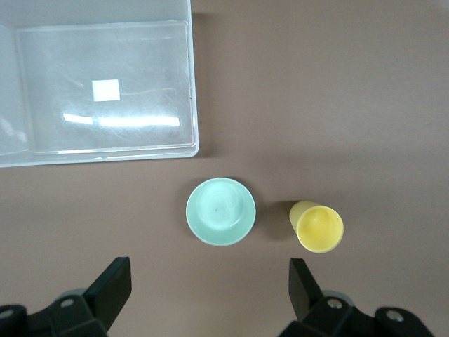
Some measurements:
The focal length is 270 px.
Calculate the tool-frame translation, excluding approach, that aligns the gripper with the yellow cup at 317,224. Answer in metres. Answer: Shift 0.169 m right and 0.058 m down.
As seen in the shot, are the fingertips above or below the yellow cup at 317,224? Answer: In the shot, the fingertips are below the yellow cup at 317,224.
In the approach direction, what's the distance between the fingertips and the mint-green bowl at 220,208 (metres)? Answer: The mint-green bowl at 220,208 is 0.342 m ahead.
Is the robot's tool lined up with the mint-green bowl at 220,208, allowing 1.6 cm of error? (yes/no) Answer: No
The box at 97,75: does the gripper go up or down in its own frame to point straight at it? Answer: Go up.
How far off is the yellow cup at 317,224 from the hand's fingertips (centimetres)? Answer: 35.6 cm in a straight line.
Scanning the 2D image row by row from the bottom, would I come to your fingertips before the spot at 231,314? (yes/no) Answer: No.
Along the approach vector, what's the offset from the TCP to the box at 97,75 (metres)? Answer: About 0.326 m along the axis.
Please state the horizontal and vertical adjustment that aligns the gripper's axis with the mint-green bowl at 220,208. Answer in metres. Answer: It's 0.002 m left and 0.037 m down.
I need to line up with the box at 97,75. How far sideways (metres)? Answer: Best guess: 0.217 m left.
